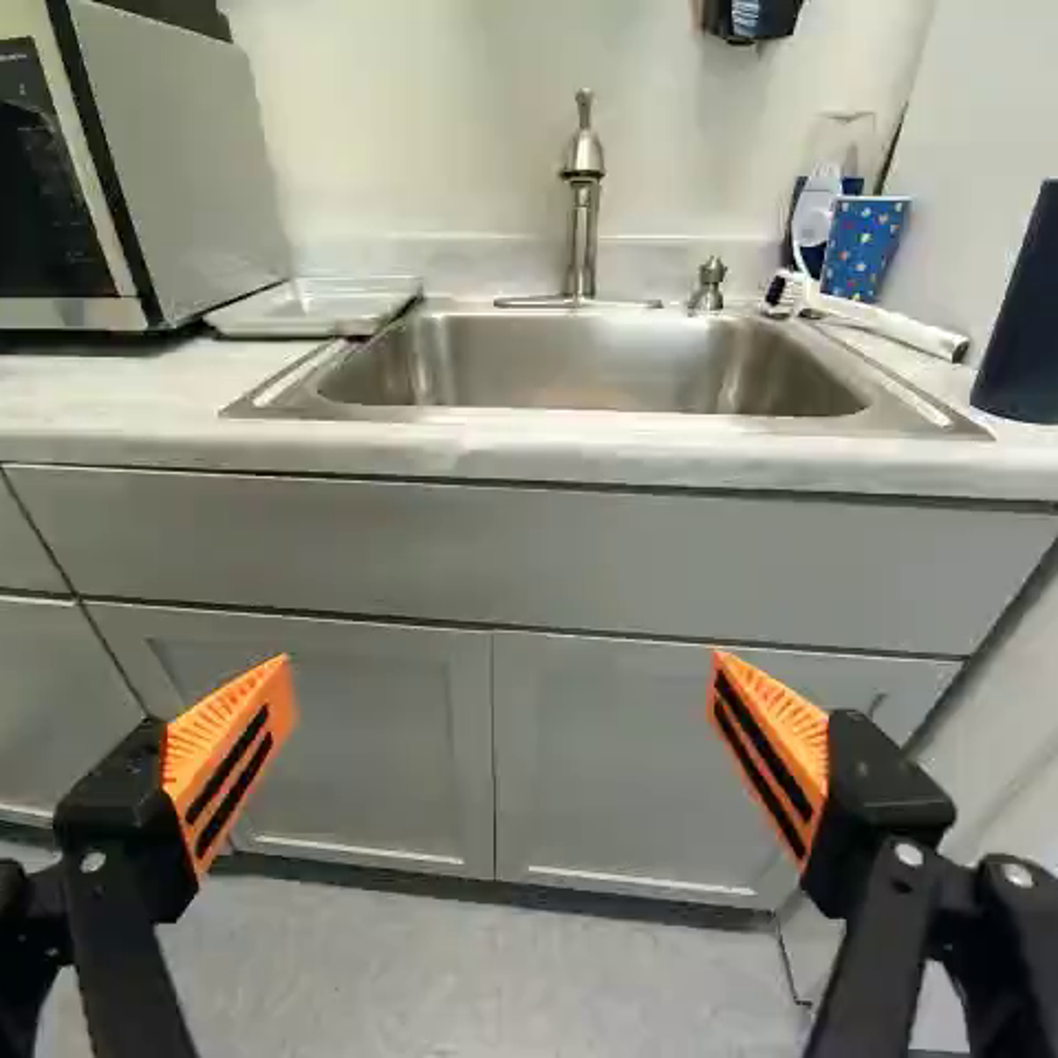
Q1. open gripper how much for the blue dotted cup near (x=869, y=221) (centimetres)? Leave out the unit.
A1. 7.9

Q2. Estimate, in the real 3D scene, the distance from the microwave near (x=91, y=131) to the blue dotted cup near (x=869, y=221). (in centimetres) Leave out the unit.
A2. 87.6

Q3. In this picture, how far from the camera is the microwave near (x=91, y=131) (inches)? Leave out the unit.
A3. 19.4

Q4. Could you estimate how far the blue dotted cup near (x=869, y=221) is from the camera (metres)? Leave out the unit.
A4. 0.653

